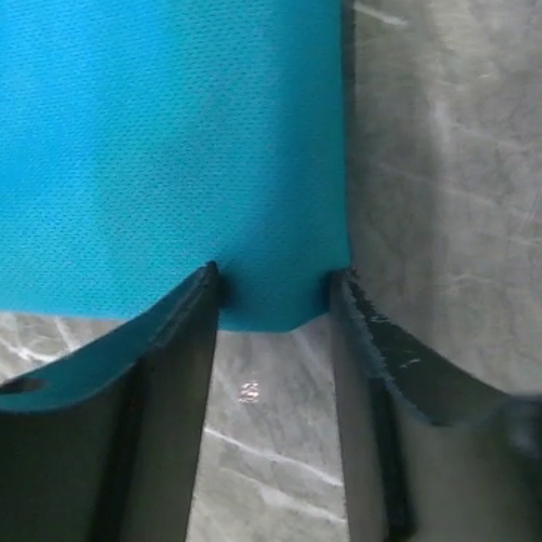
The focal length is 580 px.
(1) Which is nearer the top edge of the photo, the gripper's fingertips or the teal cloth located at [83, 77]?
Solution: The teal cloth located at [83, 77]
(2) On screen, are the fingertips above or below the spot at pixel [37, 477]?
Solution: Above
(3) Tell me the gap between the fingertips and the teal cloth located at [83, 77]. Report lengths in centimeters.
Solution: About 7.2 centimetres
